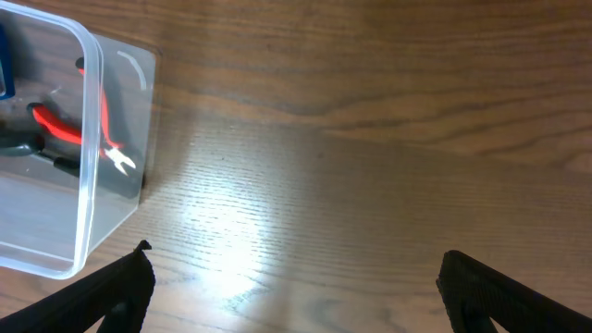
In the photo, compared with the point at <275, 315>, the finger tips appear higher.
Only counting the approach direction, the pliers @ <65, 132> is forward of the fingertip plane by 19.8 cm.
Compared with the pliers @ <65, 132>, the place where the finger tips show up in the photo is lower.
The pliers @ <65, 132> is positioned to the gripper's left.
